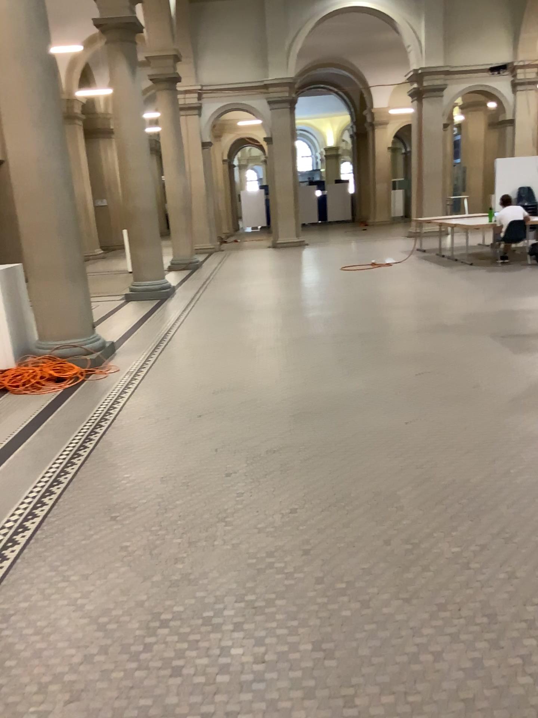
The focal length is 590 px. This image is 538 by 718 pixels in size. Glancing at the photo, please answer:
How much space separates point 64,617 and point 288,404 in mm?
2402

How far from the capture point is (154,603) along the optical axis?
2307mm

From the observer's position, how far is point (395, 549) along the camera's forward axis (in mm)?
2531

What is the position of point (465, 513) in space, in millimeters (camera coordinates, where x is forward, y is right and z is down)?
(2773, 922, 757)

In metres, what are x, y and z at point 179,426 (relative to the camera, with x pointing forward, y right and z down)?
(4.09, -0.61, 0.52)

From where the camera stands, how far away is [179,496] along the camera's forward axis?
10.2 feet

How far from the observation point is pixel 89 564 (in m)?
2.59

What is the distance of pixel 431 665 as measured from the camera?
6.30 ft

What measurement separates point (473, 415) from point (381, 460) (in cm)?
92

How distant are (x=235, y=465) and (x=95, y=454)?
0.93m

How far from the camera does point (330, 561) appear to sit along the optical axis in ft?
8.16

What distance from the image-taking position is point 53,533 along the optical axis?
113 inches

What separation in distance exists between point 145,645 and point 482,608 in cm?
121

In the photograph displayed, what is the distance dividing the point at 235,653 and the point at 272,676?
0.16 m

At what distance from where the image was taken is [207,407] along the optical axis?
14.5 ft

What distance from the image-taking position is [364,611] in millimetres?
2176

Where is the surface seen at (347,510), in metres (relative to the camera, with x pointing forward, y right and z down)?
(2.87, 0.39, 0.77)

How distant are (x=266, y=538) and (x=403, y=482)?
2.80 feet
